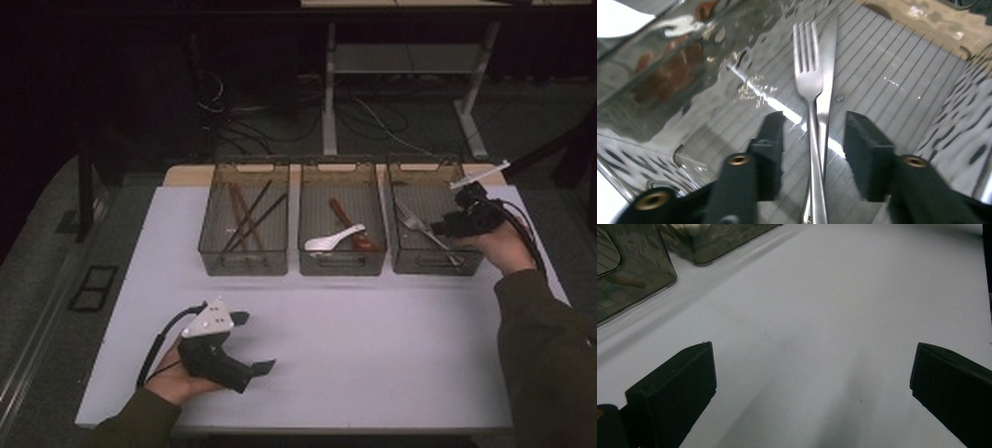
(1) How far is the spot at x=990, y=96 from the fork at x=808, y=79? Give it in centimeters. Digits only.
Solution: 12.5
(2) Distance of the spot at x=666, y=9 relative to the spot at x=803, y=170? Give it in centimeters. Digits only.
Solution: 13.6
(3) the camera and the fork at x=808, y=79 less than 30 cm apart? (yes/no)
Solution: Yes.
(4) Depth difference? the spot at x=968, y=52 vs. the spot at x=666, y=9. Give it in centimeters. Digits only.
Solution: 8.4
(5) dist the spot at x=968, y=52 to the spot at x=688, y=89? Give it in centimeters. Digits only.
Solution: 26.0
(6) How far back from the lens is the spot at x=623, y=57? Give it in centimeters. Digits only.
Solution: 10.8
